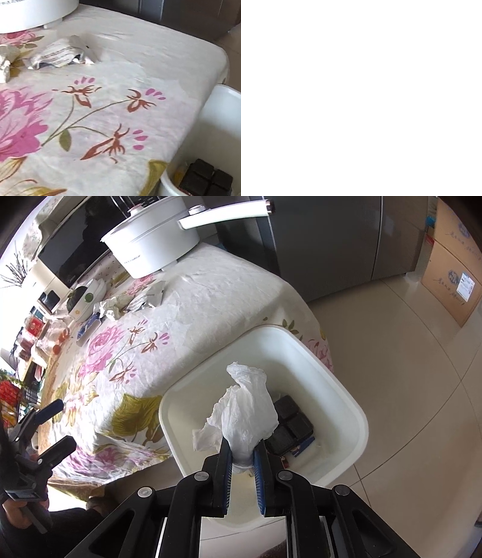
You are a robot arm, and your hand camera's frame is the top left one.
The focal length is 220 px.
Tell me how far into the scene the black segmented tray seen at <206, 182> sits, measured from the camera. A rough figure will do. approx. 43 cm
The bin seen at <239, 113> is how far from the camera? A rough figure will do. approx. 36 cm
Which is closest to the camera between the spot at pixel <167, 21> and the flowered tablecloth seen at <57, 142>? the flowered tablecloth seen at <57, 142>
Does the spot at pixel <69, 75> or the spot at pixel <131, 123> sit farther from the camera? the spot at pixel <69, 75>
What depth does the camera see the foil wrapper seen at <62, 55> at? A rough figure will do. approx. 30 cm
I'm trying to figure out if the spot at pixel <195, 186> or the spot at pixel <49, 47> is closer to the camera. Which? the spot at pixel <49, 47>
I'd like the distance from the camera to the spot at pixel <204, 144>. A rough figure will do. approx. 45 cm
